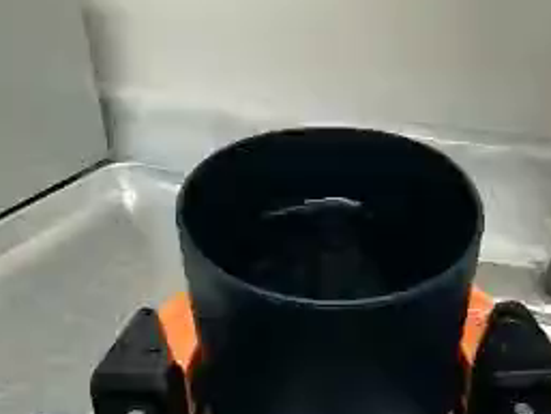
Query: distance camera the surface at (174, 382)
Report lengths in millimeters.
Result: 134
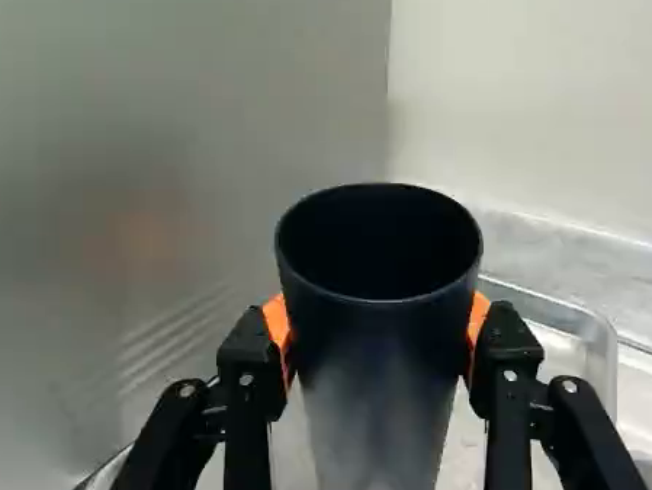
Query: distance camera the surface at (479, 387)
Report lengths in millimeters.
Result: 126
